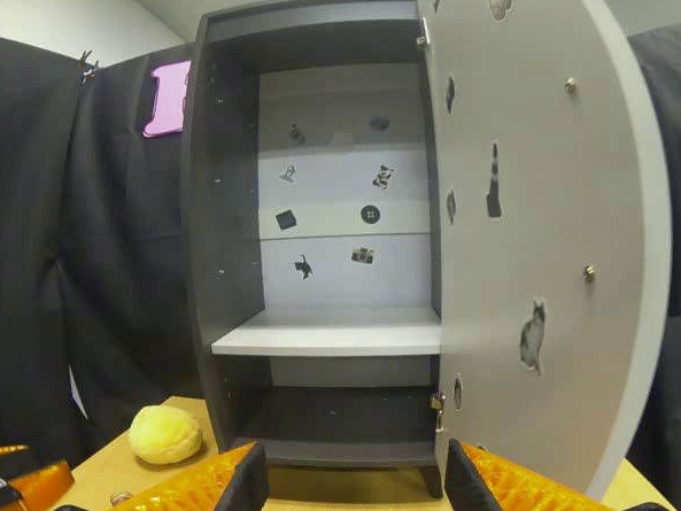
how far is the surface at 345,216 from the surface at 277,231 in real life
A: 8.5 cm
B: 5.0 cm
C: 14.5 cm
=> C
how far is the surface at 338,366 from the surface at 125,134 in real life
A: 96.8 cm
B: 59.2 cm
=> A
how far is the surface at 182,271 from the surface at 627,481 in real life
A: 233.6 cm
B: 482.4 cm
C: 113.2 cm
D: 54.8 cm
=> C
